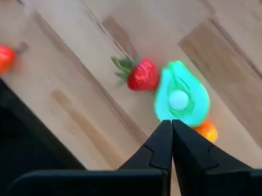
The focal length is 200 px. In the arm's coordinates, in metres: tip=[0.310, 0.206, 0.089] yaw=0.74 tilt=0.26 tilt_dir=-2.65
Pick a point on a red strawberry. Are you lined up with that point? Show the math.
Red strawberry: pixel (140, 76)
Spot straight below the gripper: (187, 90)
Gap right in the picture ≈ -0.040 m
Gap up in the picture ≈ 0.011 m
Picture right, in the arm's axes = (cos(yaw), sin(yaw)) = (cos(0.74), sin(0.74)) = (0.738, 0.674)
Picture up, in the arm's axes = (-sin(yaw), cos(yaw)) = (-0.674, 0.738)
Move = gap right × picture right + gap up × picture up = -0.040 × (0.738, 0.674) + 0.011 × (-0.674, 0.738) = (-0.037, -0.019) m
New position = tip + move = (0.310, 0.206) + (-0.037, -0.019) = (0.273, 0.187) m
Distance to move = √((-0.037)² + (-0.019)²) = 0.042 m
Lined up (within 0.02 m)? 0.042 ≥ 0.02, so no
